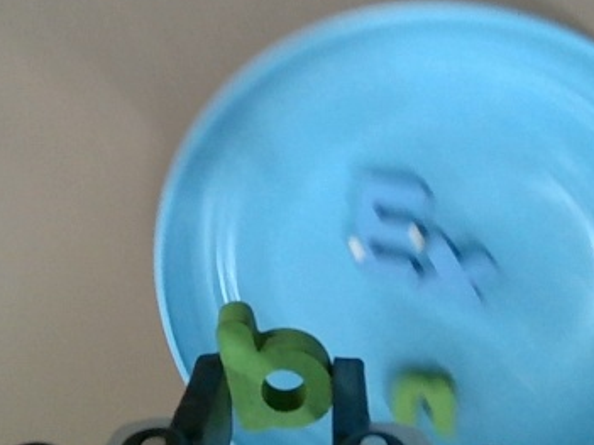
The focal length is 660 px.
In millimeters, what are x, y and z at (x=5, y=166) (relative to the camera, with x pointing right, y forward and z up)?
(-123, 280, 24)

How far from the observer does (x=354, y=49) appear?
0.208 metres

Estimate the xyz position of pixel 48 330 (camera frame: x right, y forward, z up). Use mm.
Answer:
(-112, 304, -48)

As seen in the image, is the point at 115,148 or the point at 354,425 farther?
the point at 115,148

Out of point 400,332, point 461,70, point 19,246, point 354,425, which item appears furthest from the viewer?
point 19,246

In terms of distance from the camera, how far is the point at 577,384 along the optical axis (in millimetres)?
235

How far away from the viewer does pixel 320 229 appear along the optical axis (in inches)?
9.63

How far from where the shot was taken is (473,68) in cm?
20.6

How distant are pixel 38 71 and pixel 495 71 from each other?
0.176 m

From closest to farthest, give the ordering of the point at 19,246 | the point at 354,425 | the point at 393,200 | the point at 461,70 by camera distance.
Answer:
the point at 354,425
the point at 461,70
the point at 393,200
the point at 19,246

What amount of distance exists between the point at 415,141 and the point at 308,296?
7.4cm

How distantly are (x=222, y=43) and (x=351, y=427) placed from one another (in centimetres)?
15.4

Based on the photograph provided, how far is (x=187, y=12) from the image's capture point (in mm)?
236

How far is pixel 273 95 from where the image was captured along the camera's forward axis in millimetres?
221

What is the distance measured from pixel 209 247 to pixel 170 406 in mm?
89

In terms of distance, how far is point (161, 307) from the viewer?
24.9cm

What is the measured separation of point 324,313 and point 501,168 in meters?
0.088

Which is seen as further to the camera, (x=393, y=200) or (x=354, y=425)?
(x=393, y=200)

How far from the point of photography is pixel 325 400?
15.6cm

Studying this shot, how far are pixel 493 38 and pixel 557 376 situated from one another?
0.124m

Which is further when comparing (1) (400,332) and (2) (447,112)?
(1) (400,332)

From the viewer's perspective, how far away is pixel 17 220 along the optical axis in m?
0.288

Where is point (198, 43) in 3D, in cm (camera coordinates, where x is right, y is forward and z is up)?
(-3.6, 23.8, 6.6)
